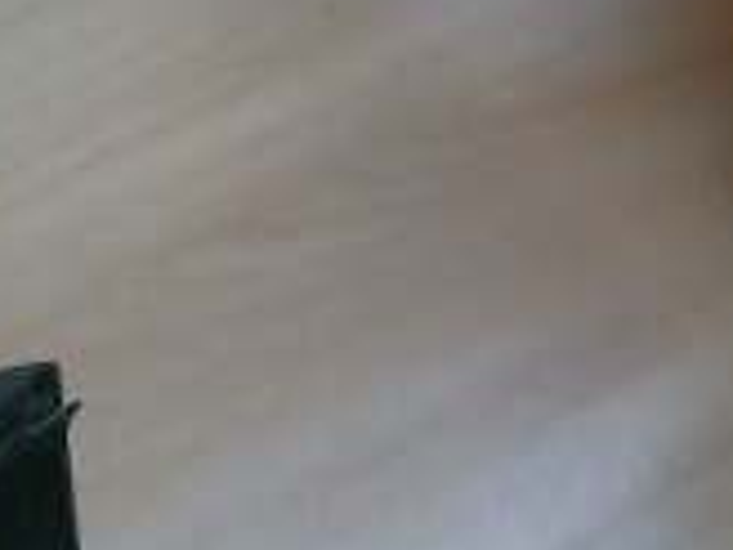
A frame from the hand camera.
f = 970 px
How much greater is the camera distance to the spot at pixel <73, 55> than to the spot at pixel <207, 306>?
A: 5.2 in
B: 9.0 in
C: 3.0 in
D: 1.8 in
D: 1.8 in

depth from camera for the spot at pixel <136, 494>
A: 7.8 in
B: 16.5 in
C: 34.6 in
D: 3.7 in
A: 7.8 in

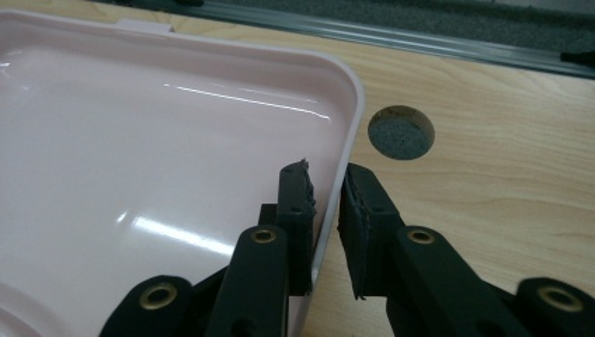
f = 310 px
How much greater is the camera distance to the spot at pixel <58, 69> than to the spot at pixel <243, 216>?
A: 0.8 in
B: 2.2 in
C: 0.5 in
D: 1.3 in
B: 2.2 in

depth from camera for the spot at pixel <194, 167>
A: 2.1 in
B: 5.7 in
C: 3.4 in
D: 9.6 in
B: 5.7 in

